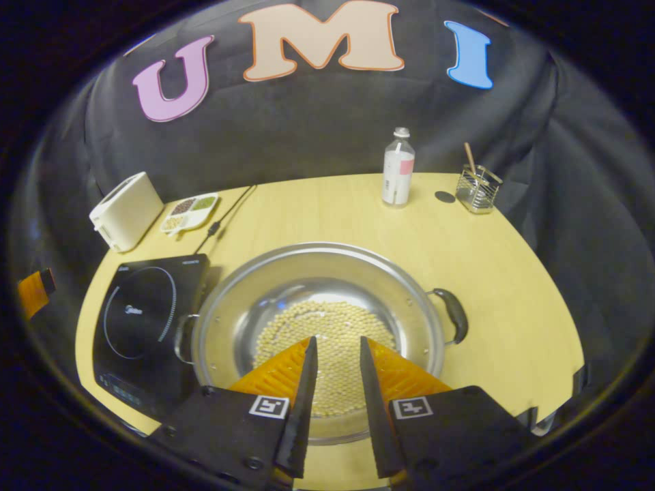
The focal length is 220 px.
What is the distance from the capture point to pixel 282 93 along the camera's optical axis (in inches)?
15.93

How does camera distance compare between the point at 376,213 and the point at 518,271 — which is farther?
the point at 376,213

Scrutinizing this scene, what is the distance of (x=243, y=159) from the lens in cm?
54.9

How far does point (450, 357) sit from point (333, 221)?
357 millimetres

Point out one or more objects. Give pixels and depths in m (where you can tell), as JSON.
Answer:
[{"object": "black induction cooktop", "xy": [136, 310]}, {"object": "table", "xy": [505, 273], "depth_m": 0.304}, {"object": "small bottle", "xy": [397, 167], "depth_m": 0.397}, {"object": "white toaster", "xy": [123, 208]}, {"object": "glass holder", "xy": [476, 187]}, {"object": "steel pot", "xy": [312, 254], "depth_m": 0.286}]

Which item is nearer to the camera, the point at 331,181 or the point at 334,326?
the point at 334,326

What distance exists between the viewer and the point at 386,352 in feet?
0.374

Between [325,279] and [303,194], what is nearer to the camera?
[325,279]

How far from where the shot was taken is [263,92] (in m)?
0.400

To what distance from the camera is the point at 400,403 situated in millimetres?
58

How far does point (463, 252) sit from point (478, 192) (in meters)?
0.175

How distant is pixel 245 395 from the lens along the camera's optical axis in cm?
6.3

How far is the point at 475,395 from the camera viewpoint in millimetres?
50

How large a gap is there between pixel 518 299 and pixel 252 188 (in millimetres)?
711

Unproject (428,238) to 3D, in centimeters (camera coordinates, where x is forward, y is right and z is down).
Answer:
(39.1, 19.4, -1.7)

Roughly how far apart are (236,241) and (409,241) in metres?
0.349

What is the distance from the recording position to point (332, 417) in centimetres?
17.8

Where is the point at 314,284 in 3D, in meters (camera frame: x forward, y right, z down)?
(0.307, -0.018, 0.062)
